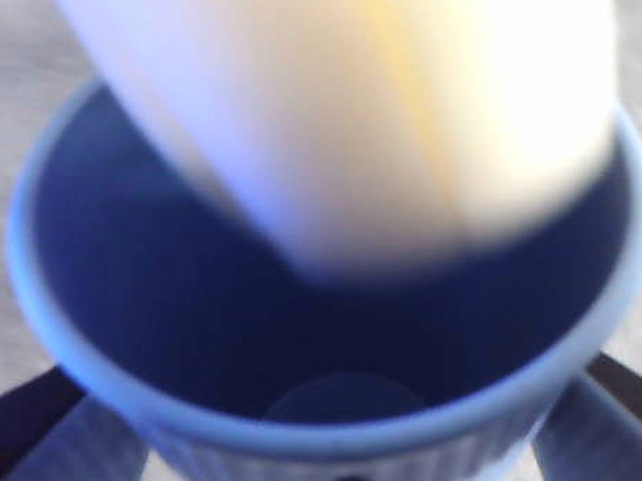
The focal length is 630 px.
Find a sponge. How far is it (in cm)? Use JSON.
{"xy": [346, 46], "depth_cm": 11.4}
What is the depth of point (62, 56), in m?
0.176
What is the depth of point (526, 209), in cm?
10.4
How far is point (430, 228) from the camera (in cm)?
12.6
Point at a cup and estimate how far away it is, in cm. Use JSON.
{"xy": [332, 382], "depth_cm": 16.1}
